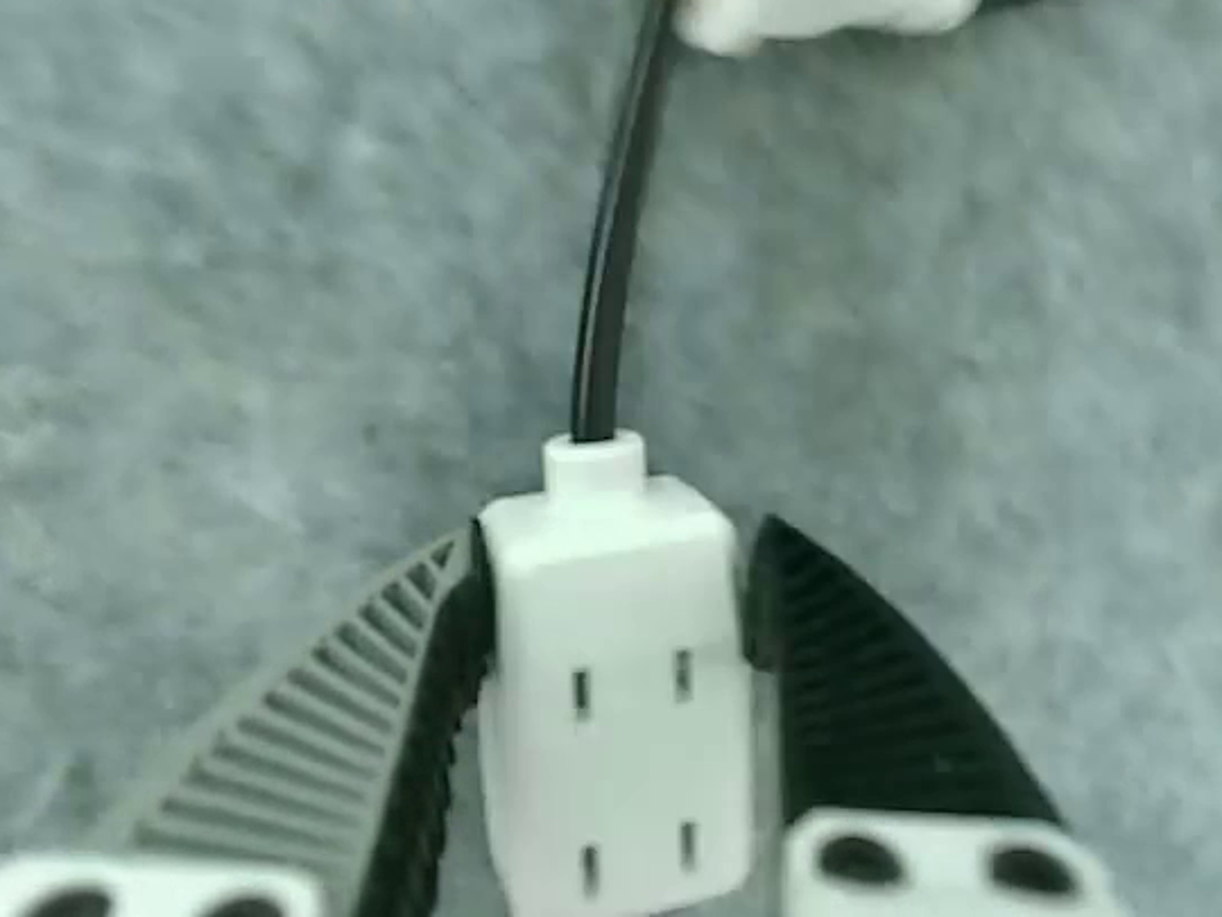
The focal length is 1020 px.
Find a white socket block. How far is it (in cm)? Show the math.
Location: (616, 732)
Edge pixels: (487, 682), (750, 675)
Size in the image = sqrt((750 - 487)**2 + (682 - 675)**2) = 263 px
Physical size ~ 3.0 cm
Depth = focal length * physical size / size in the image = 1020 * 3.0 / 263 = 11.6 cm
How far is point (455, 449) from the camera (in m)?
0.12
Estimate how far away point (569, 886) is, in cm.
11.4
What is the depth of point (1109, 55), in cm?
13.7
